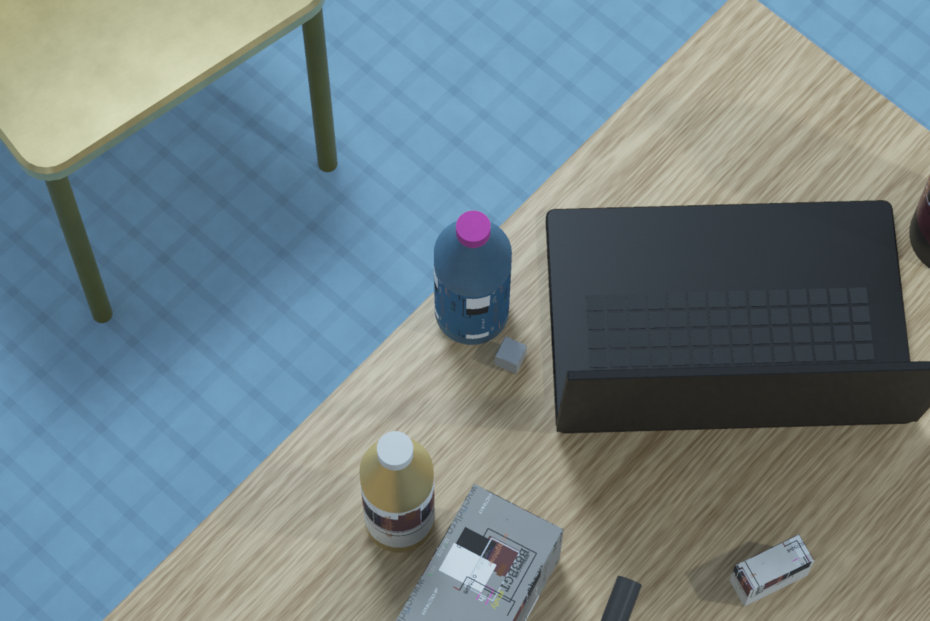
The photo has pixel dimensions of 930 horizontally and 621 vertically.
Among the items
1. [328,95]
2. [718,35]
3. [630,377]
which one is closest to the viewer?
[630,377]

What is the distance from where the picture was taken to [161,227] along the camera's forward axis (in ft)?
10.740

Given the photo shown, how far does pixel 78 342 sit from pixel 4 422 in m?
0.146

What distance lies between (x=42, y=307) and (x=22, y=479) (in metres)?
0.248

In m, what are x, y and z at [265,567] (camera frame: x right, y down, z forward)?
(-0.179, 0.230, 2.113)

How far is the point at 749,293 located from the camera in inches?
86.94

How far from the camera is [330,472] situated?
84.63 inches

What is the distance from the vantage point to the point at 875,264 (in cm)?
222.2

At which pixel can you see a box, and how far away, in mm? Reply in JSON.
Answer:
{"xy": [771, 570], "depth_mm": 2066}

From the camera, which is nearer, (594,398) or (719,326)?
(594,398)

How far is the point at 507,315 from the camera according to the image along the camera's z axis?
219.5 cm

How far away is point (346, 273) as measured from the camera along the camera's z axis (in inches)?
127.83

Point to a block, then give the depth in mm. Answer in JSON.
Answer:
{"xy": [511, 355], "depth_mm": 2172}

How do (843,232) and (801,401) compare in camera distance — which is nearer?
(801,401)

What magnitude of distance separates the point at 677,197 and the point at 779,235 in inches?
4.16

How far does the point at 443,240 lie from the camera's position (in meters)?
2.088

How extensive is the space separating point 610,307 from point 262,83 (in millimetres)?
1279

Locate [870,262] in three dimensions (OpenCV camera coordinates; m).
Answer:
(0.382, -0.045, 2.223)

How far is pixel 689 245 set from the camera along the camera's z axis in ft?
7.313
